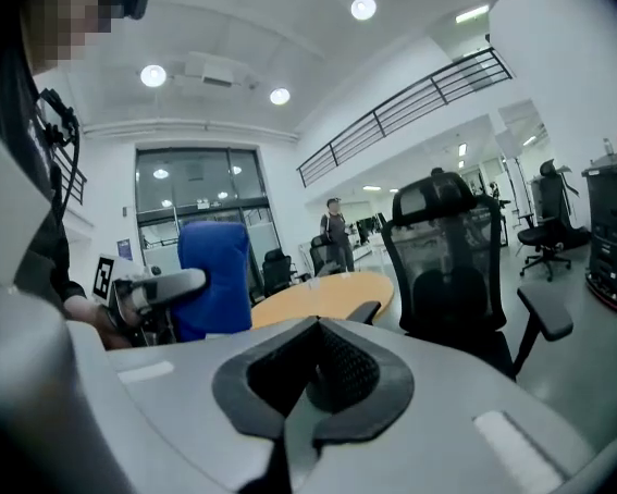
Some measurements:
- camera-to-point at x=312, y=106 distance: 421 cm.
- camera-to-point at x=341, y=151 distance: 408 cm.
- camera-to-point at x=197, y=208 distance: 376 cm.
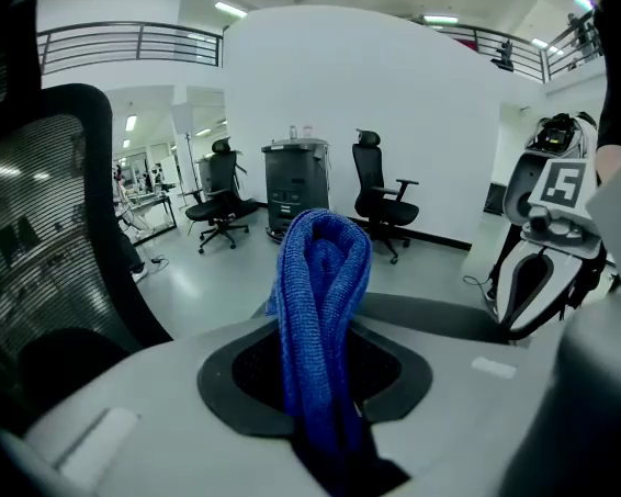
- camera-to-point at x=383, y=121 distance: 137 cm.
- camera-to-point at x=198, y=233 distance: 215 cm.
- camera-to-point at x=429, y=174 distance: 141 cm.
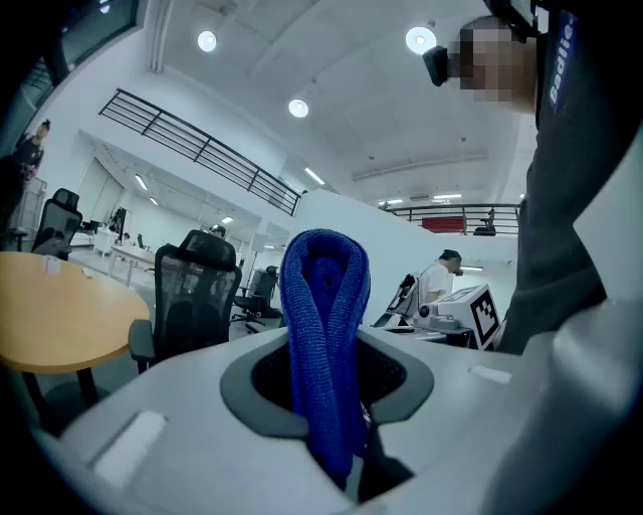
- camera-to-point at x=290, y=234 distance: 435 cm.
- camera-to-point at x=344, y=158 distance: 563 cm.
- camera-to-point at x=303, y=214 distance: 427 cm.
